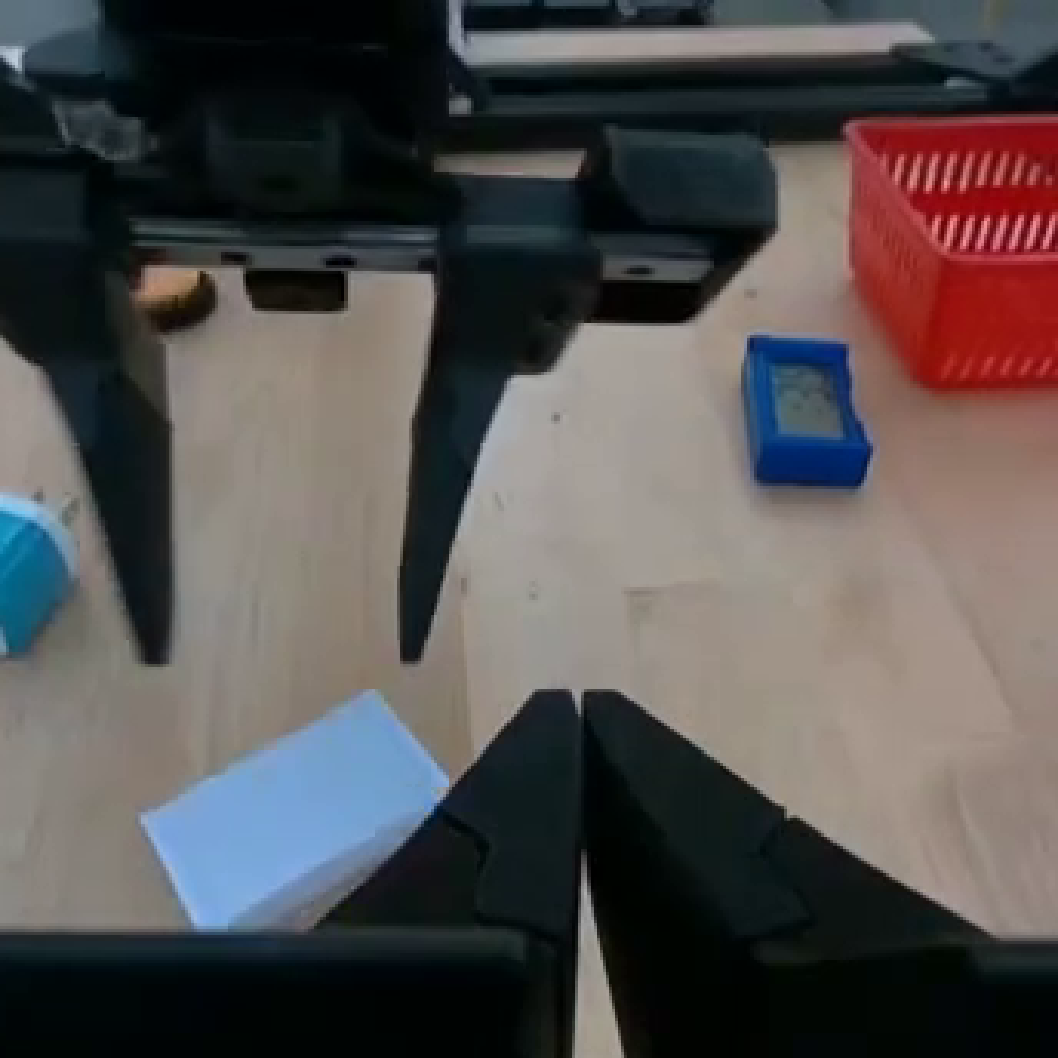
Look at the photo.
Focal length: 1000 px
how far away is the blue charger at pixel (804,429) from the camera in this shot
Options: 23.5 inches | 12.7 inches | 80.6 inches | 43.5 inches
12.7 inches
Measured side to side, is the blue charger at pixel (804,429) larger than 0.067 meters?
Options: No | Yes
No
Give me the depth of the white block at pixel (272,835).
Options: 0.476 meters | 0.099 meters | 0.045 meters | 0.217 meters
0.217 meters
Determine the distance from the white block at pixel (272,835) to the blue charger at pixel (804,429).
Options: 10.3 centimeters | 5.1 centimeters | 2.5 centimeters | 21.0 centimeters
21.0 centimeters
